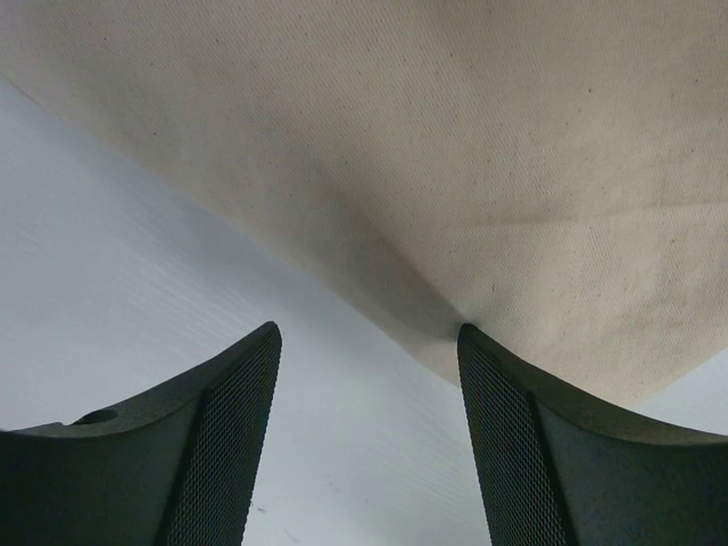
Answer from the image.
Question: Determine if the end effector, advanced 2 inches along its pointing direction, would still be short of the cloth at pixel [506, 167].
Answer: no

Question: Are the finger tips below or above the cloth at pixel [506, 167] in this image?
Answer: below

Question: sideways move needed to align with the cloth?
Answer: 1.5 inches to the right

